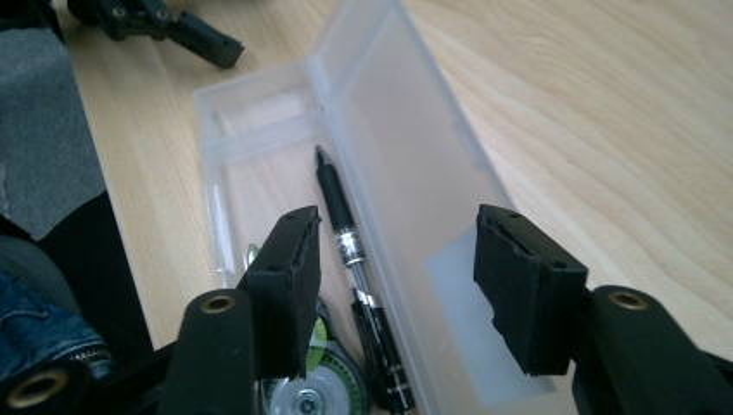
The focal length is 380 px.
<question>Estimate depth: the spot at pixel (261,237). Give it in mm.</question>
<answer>About 199mm</answer>
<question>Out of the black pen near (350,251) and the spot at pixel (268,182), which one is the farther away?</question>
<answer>The spot at pixel (268,182)</answer>
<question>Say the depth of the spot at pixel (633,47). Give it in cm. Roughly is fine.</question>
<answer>About 23cm</answer>
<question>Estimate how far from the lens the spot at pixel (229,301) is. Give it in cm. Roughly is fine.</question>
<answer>About 7cm</answer>
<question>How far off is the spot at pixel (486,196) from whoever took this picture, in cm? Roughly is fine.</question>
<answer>About 20cm</answer>
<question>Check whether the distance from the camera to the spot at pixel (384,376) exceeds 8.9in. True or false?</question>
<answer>False</answer>
